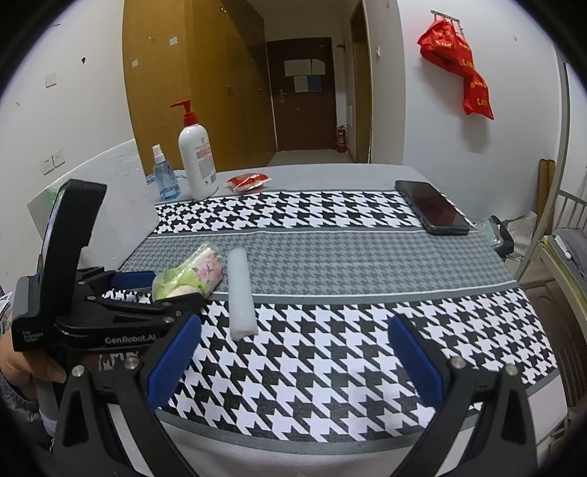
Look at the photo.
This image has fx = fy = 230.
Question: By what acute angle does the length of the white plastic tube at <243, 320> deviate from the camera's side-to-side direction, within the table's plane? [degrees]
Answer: 78 deg

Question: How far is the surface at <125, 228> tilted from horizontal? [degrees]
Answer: 89 deg

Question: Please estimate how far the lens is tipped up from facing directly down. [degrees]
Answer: 55 deg

